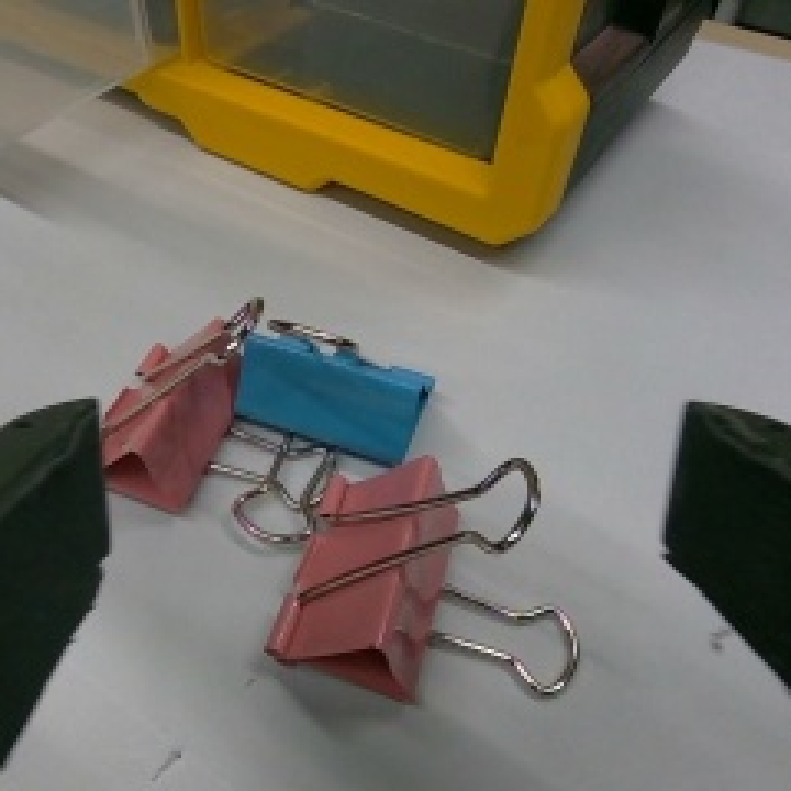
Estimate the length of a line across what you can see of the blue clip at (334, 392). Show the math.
Physical size ≈ 4.2 cm
Edges: (243, 362), (421, 421)
Size in pixels = √((421 - 243)² + (421 - 362)²) = 188 px
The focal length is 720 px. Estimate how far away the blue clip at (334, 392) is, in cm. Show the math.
Distance = focal length · physical size / size in pixels = 720 · 4.2 / 188 = 16.1 cm
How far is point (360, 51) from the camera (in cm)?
21.0
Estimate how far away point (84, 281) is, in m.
0.21
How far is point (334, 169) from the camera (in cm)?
22.6
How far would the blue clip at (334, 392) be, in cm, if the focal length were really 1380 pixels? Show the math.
Distance = focal length · physical size / size in pixels = 1380 · 4.2 / 188 = 30.8 cm
